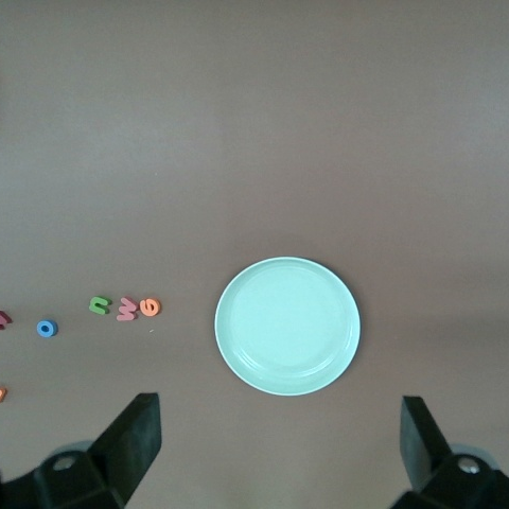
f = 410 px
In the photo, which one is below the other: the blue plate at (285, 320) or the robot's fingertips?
The robot's fingertips appear below the blue plate at (285, 320) in the photo.
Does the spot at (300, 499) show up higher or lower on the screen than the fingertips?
The spot at (300, 499) is lower in the picture.
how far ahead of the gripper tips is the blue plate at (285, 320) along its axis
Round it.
Around 41 centimeters to go.
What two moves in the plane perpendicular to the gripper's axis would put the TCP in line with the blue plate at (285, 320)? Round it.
Go 2 centimeters left and 8 centimeters down.
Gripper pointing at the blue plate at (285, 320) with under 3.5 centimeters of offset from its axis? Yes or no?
no
